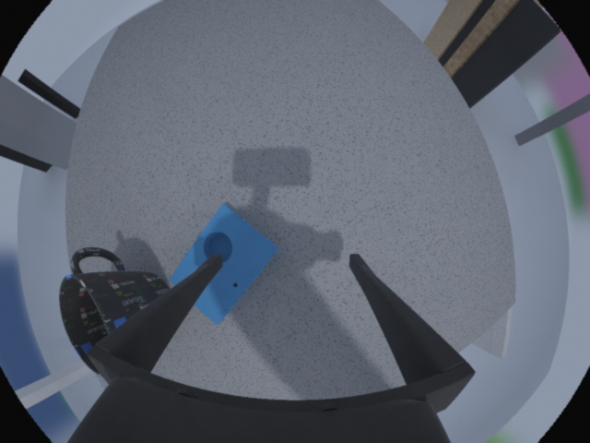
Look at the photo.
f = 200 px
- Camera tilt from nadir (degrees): 6 deg
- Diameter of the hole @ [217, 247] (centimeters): 3.0 cm
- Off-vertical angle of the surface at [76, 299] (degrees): 1 deg
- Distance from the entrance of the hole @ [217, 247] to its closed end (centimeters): 1.5 cm
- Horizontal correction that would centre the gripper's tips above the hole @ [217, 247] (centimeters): 6.5 cm
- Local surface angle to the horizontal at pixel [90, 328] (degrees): 88 deg
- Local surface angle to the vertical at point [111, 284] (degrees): 1 deg
